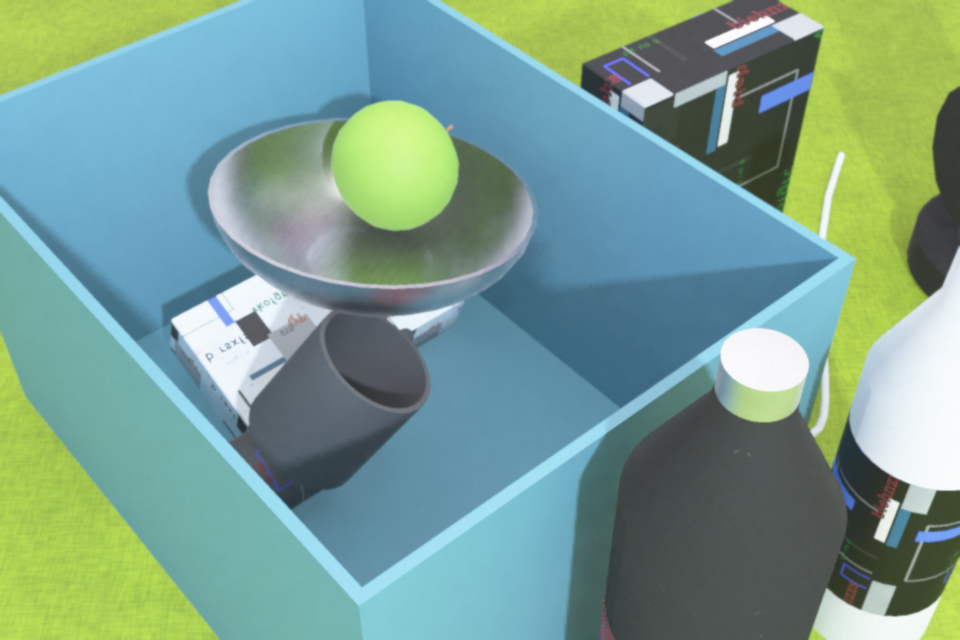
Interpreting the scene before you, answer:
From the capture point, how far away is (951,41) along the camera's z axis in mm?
1151

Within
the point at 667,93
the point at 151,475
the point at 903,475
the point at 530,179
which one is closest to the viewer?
the point at 903,475

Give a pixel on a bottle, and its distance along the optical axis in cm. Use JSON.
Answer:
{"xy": [727, 510], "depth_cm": 44.5}

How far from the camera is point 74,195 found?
0.765m

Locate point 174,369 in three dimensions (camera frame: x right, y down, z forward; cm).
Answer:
(-20.9, 3.4, 84.8)

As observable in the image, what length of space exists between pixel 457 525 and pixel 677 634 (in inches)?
3.75

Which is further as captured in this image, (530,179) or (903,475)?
(530,179)

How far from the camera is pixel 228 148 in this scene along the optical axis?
32.58 inches

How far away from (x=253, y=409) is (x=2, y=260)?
0.159 meters

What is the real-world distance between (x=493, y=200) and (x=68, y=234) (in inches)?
10.54

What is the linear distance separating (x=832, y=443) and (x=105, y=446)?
17.81 inches

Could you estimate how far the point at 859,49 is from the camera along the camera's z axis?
3.744 ft

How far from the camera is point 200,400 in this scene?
82.8cm

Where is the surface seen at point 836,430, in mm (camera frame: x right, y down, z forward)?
(234, 72, 813)

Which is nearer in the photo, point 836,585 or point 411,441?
point 836,585

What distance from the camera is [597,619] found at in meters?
0.636

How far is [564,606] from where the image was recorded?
23.52 inches

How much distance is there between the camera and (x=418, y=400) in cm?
69.0
